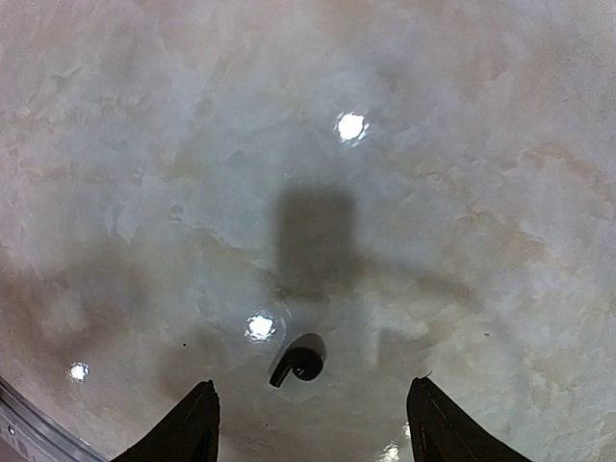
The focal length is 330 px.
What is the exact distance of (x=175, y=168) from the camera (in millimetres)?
145

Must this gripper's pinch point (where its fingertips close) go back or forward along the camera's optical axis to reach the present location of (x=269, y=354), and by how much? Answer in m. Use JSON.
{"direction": "forward", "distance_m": 0.063}

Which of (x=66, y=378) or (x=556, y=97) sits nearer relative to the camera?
(x=556, y=97)

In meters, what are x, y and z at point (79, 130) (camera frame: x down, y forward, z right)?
(-0.055, 0.145, -0.127)

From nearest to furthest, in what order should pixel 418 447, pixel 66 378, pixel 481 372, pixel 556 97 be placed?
pixel 418 447 < pixel 556 97 < pixel 481 372 < pixel 66 378

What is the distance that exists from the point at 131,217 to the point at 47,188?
0.225ft

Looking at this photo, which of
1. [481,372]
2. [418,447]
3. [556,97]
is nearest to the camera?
[418,447]

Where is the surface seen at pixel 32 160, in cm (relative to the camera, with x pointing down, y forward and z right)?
(-4.3, 15.0, -17.2)

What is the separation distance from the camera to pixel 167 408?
168 millimetres

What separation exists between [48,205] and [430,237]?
0.213 metres

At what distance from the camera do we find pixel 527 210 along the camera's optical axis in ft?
0.446

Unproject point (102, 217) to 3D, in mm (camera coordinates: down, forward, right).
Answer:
(-7, 152, -111)

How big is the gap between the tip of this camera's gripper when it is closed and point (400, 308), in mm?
71

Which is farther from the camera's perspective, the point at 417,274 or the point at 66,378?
the point at 66,378

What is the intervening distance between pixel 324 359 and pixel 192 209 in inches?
3.82

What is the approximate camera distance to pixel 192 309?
15.6 cm

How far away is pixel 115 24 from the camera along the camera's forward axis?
135 millimetres

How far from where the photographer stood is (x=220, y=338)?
0.157 metres

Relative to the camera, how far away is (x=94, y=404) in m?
0.175

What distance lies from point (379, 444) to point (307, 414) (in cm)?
4.9

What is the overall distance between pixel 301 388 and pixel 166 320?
0.079 m

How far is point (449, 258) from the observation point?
143 mm

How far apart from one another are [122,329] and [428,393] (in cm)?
16.3

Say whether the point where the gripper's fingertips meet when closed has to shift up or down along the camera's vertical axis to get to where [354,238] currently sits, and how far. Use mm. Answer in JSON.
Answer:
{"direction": "up", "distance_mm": 49}

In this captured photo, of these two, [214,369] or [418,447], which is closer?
[418,447]

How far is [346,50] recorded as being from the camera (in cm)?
13.1

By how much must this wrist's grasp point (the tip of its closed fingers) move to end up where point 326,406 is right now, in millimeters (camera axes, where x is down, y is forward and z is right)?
(43, 66, 8)
